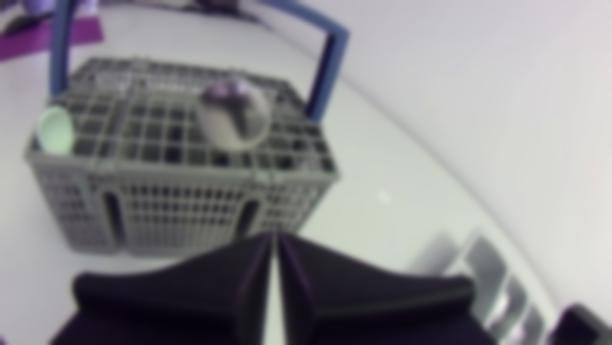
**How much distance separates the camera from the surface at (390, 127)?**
About 611 mm

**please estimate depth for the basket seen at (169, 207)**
About 166 mm

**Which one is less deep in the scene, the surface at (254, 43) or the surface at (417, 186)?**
The surface at (417, 186)

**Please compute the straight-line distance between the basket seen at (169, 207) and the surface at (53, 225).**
About 151 mm

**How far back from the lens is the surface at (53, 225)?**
About 178 mm

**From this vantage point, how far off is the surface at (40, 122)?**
About 105 mm

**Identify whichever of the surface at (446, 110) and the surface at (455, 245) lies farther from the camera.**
The surface at (446, 110)

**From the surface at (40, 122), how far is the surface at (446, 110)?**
About 657 mm

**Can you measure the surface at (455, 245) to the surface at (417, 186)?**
About 128 mm

